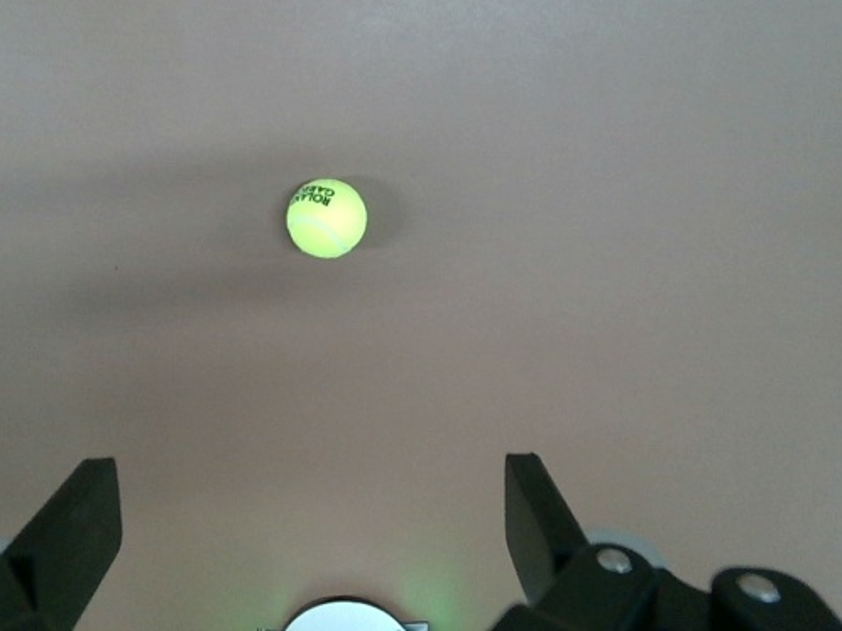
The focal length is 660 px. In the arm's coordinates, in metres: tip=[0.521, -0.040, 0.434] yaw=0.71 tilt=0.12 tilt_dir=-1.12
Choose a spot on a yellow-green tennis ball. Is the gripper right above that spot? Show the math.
Yellow-green tennis ball: at (327, 212)
Where the gripper would land: (353, 179)
Offset right in the picture ~ -0.021 m
Offset up in the picture ~ -0.016 m
Picture right, in the arm's axes = (cos(yaw), sin(yaw)) = (cos(0.71), sin(0.71)) = (0.758, 0.652)
Picture up, in the arm's axes = (-sin(yaw), cos(yaw)) = (-0.652, 0.758)
Move = offset right * picture right + offset up * picture up = -0.021 * (0.758, 0.652) + (-0.016) * (-0.652, 0.758) = (-0.005, -0.026) m
New position = tip + move = (0.521, -0.040) + (-0.005, -0.026) = (0.516, -0.066) m
Length of the move = sqrt((-0.005)**2 + (-0.026)**2) = 0.026 m
Lined up (within 0.02 m)? 0.026 >= 0.02, so no
